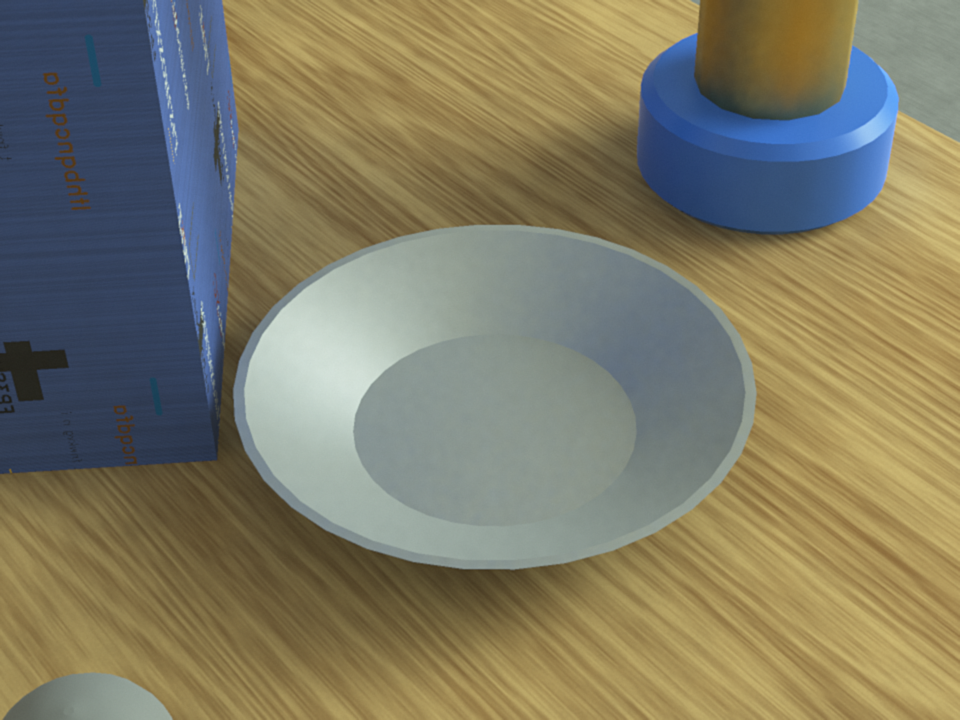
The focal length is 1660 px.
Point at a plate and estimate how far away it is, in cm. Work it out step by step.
Location: (494, 397)
Opposite edges: (234, 397), (755, 397)
Apparent span = 755 − 234 = 521 px
Actual span ≈ 14.2 cm
Distance from the camera = focal length × actual span / apparent span = 1660 × 14.2 / 521 = 45.2 cm
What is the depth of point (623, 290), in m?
0.495
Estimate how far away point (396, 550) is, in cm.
40.7
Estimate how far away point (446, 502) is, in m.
0.445
